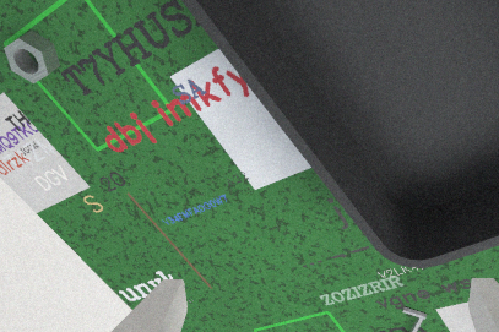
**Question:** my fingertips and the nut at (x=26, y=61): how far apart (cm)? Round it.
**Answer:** 22 centimeters, roughly.

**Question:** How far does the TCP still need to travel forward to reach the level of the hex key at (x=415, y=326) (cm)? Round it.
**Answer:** I'd say 16 centimeters.

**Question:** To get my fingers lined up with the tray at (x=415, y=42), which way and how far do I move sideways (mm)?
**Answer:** 35 millimeters to the right, roughly.

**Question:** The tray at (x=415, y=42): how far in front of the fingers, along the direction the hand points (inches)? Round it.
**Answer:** Looks like 5 inches.

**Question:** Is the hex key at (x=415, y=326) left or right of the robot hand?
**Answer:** Right, no doubt.

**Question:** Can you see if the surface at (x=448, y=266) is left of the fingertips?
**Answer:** no

